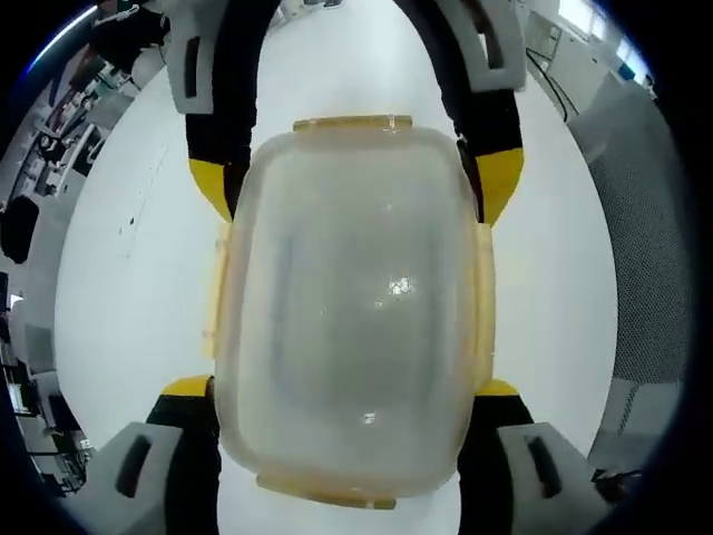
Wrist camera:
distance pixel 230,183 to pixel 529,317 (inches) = 8
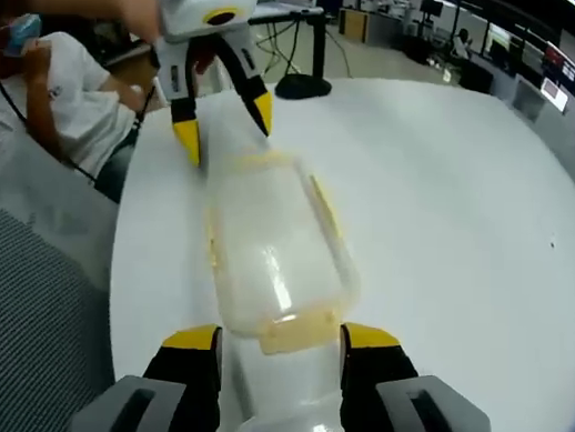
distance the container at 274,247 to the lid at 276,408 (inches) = 5
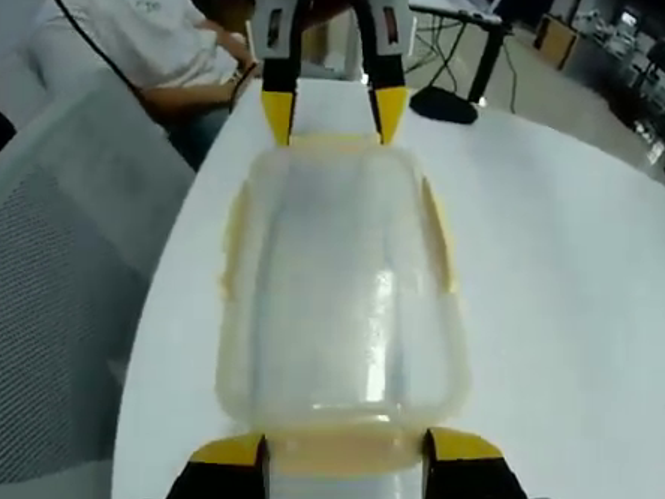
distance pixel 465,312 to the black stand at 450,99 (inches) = 13
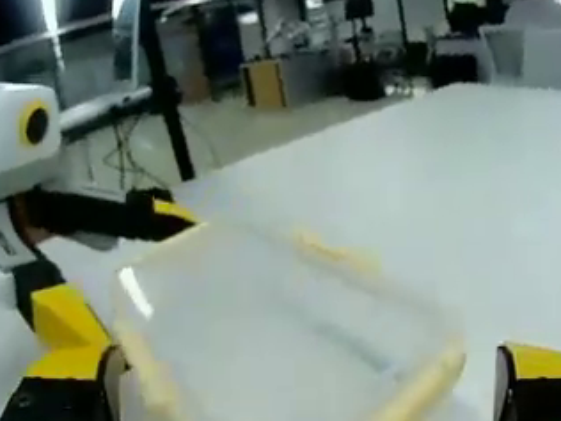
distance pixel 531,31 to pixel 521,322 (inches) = 35
